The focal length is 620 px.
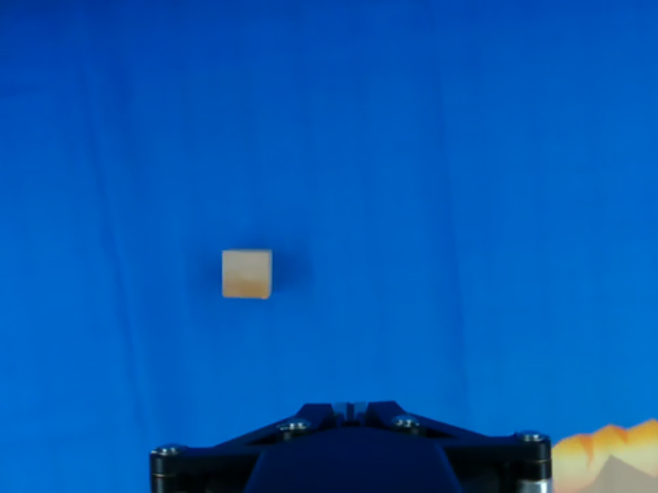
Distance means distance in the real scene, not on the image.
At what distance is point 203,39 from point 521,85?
0.733ft

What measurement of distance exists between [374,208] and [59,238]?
221 millimetres

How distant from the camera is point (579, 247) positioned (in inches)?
17.43

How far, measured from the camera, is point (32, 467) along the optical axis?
45.4 centimetres

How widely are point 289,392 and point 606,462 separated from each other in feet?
0.796

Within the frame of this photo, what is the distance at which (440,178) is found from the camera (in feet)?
1.440

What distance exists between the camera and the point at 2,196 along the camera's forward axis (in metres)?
0.439

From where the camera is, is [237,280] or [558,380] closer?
[237,280]

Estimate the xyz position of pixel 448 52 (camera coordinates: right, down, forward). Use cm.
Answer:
(8.4, -13.5, 43.2)

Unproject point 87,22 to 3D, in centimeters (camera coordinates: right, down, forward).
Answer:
(-16.4, -15.2, 43.1)

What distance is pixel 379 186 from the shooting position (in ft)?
1.442

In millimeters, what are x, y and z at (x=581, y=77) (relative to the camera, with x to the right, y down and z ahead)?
(179, -120, 434)

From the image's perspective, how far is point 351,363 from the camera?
17.68 inches

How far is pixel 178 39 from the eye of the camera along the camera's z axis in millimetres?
431

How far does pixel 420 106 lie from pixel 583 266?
0.166 meters

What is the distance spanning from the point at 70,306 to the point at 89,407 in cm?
7.4

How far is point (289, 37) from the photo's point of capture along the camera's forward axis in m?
0.432

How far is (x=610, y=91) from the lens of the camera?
0.435 meters

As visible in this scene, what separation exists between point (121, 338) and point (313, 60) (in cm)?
23.8
